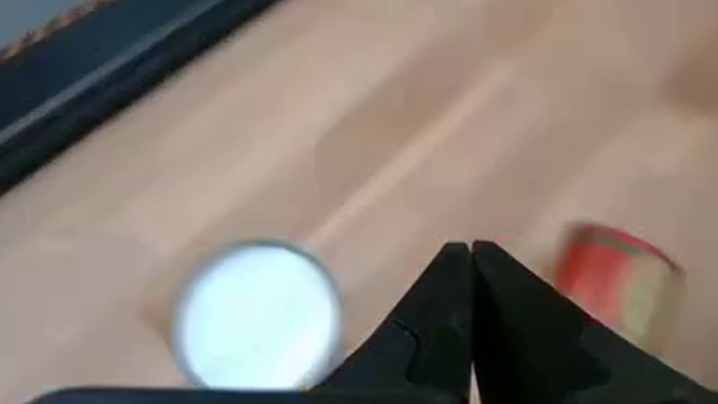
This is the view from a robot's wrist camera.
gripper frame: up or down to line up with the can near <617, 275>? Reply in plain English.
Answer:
To aim directly at the can near <617, 275>, the end effector must shift, in its own frame, down.
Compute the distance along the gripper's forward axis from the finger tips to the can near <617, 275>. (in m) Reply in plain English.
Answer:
The forward distance from the fingertips along the gripper's pointing direction to the can near <617, 275> is 0.169 m.
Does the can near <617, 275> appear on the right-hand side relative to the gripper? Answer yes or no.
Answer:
Yes
